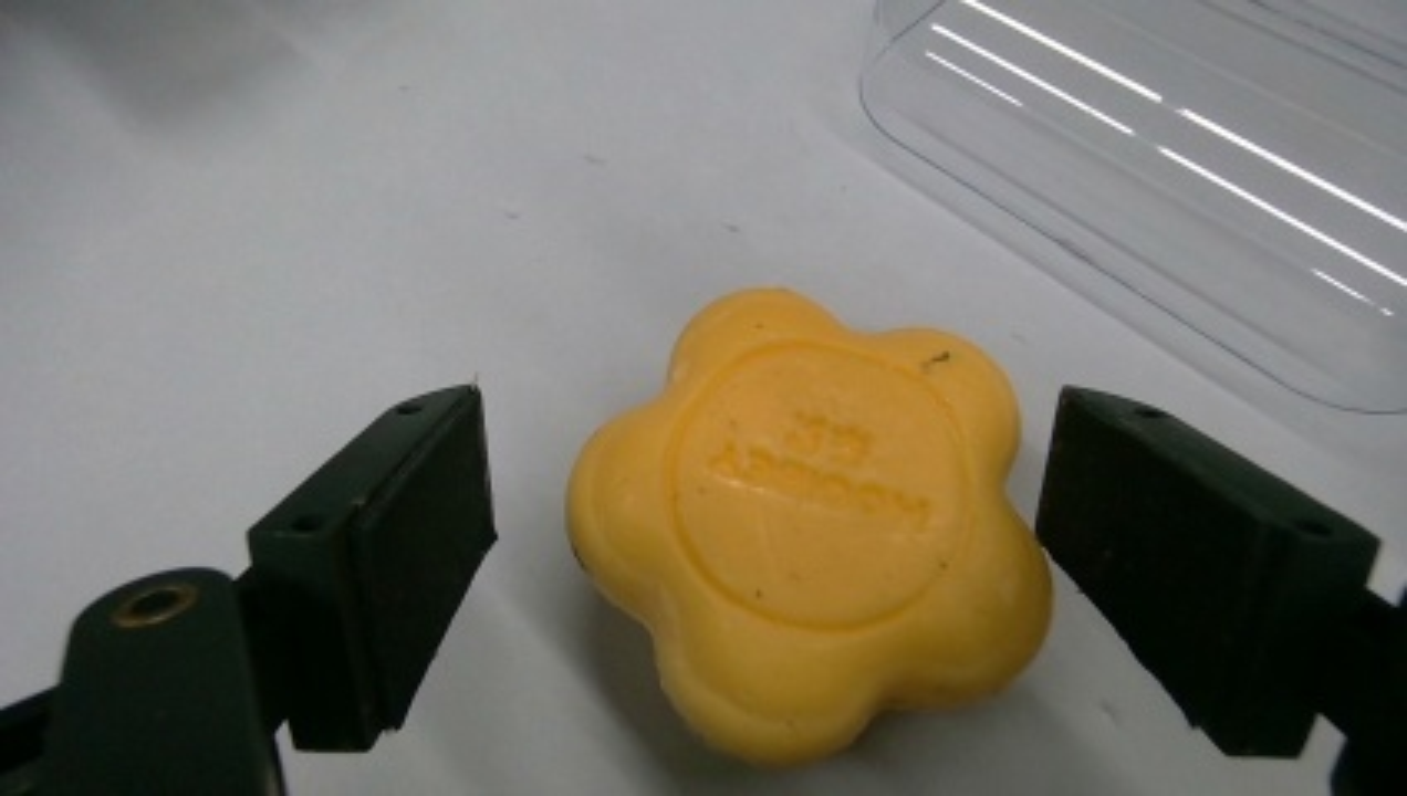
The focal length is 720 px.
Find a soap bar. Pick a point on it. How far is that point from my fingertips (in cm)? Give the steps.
Where the fingertips would meet: at (759, 439), depth ~ 11.2 cm
Soap bar: at (798, 529), depth ~ 8.7 cm
Forward = object depth - fingertip depth = 8.7 - 11.2 = -2.5 cm
Right of the fingertips ~ 0.3 cm
Down from the fingertips ~ 0.9 cm
Straight-line distance = sqrt(forward**2 + right**2 + down**2) = sqrt((-2.5)**2 + 0.3**2 + 0.9**2) = 2.7 cm
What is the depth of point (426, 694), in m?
0.113
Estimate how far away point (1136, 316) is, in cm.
13.8
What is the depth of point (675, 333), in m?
0.141
